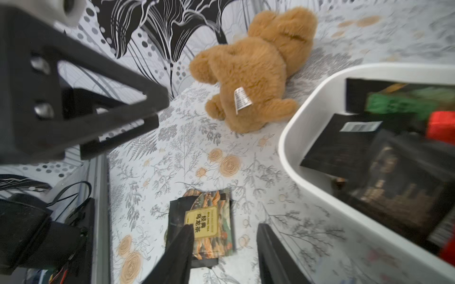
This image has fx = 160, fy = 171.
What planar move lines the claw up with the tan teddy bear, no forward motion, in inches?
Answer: right 1.4 and up 3.1
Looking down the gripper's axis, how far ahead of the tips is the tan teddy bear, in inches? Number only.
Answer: 6.7
